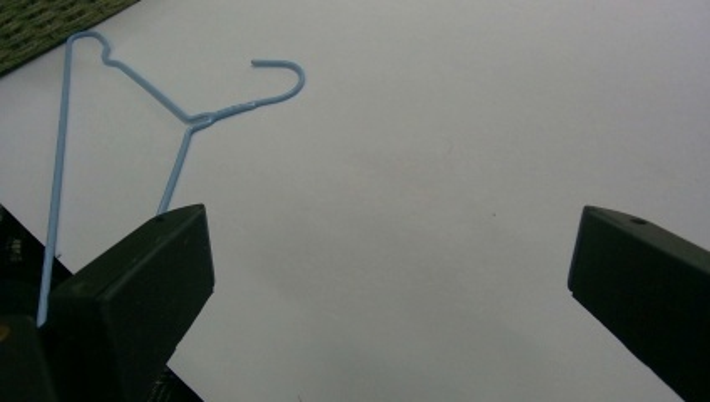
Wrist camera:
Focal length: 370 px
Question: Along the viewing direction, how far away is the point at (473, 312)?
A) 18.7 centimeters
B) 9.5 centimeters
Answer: A

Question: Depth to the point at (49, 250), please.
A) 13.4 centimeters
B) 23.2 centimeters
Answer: B

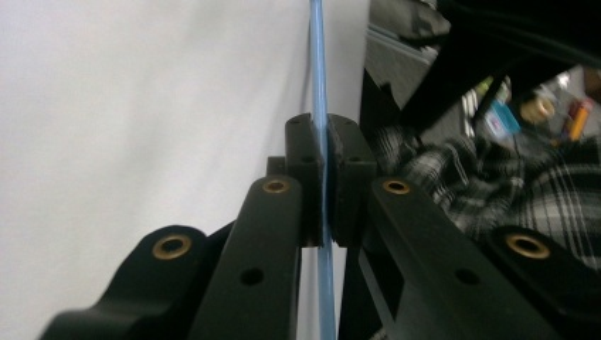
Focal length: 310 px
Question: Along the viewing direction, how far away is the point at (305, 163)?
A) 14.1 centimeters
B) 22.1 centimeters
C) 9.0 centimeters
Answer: C

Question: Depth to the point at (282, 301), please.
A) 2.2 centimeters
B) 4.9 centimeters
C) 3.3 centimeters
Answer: B

